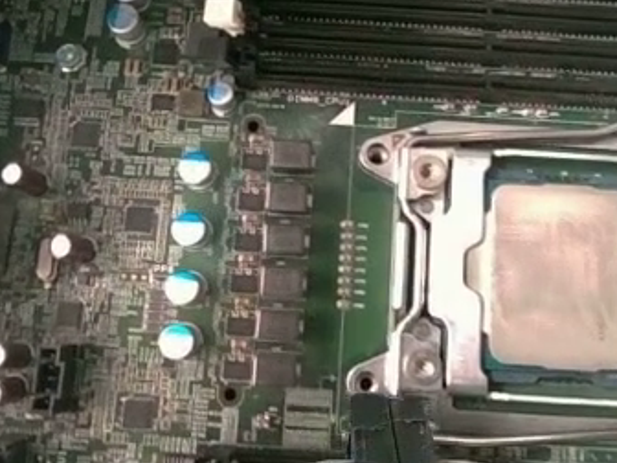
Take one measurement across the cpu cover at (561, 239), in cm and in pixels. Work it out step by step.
True span ≈ 7.5 cm
Edge pixels: (561, 129), (561, 441)
Span in the image = 441 − 129 = 312 px
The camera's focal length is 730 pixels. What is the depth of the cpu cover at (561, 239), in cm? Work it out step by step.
Distance = focal length × true span / span in the image = 730 × 7.5 / 312 = 17.5 cm
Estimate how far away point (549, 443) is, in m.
0.169
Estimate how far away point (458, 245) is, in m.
0.175
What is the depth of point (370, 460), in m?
0.123
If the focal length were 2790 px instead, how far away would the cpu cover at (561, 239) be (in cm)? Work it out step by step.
Distance = focal length × true span / span in the image = 2790 × 7.5 / 312 = 67.1 cm
